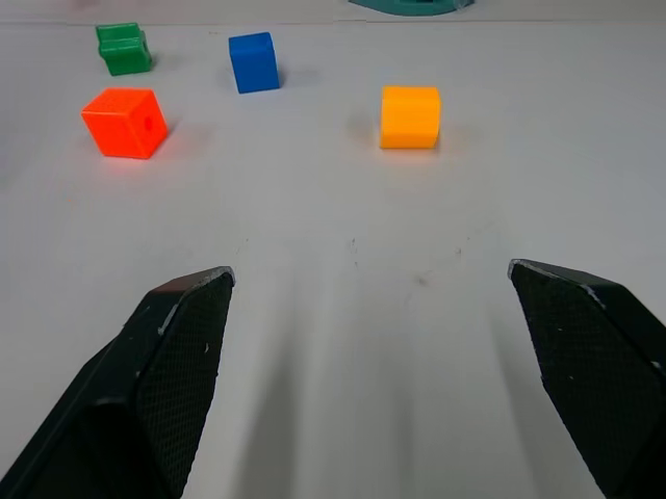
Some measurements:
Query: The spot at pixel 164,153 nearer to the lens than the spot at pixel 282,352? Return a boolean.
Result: false
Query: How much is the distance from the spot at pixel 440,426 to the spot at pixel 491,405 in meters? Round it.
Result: Roughly 0.02 m in a straight line.
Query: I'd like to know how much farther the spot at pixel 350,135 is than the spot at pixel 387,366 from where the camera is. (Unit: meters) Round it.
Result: The spot at pixel 350,135 is 0.10 m farther back.
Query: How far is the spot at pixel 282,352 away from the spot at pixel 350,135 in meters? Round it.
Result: I'd say 0.15 m.
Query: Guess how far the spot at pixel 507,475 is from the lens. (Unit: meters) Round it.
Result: 0.11 m, roughly.
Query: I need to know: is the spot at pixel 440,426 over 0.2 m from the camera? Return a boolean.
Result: false
